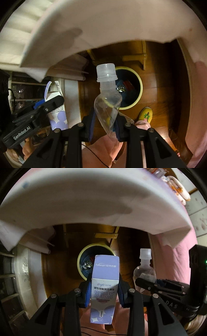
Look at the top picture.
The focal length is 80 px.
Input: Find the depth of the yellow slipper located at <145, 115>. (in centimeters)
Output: 53 centimeters
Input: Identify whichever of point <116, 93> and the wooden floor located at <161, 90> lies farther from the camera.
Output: The wooden floor located at <161, 90>
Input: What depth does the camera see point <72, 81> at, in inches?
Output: 27 inches
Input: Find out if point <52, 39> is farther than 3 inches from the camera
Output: Yep
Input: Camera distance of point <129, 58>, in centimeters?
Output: 51 centimeters
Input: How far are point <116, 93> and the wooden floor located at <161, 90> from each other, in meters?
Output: 0.63 meters
